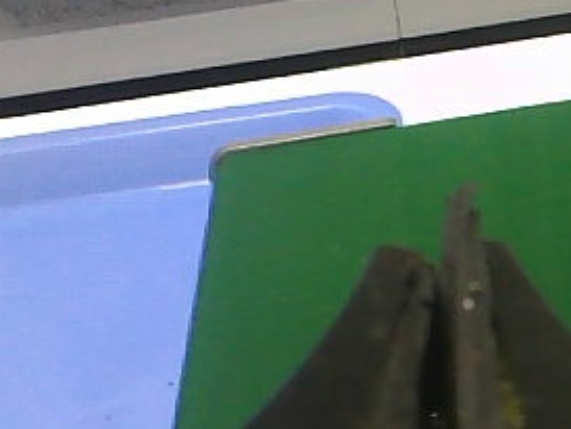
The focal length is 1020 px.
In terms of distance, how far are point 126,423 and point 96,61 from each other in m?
0.265

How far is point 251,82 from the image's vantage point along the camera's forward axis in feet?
2.032

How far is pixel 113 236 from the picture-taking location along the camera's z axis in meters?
0.525

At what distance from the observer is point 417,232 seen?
380 mm

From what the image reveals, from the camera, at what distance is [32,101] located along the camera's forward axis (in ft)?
2.118

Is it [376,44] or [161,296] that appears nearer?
[161,296]

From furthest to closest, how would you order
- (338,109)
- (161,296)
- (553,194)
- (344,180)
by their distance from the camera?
(338,109) > (161,296) > (344,180) > (553,194)

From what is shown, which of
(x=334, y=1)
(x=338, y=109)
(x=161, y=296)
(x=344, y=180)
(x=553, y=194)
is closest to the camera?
(x=553, y=194)

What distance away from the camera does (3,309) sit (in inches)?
19.73

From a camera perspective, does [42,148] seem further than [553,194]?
Yes

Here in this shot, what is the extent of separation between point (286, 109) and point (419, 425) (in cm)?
44.5

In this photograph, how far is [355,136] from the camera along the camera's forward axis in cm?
43.4

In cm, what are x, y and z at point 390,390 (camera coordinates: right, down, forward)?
(0.9, 1.4, 8.6)

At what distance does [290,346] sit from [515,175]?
0.360 ft

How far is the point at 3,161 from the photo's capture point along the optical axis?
0.552m

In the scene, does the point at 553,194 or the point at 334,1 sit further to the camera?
the point at 334,1

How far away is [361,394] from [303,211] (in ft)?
1.052

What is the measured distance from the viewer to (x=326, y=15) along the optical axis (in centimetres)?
59.6

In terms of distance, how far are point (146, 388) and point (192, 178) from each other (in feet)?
0.448

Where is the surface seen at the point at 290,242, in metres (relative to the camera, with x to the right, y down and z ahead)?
(0.002, 0.010, 0.392)

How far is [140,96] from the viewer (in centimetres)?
64.4

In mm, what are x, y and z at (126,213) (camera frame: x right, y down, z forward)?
(-79, -2, 538)

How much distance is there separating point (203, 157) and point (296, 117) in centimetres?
5.4
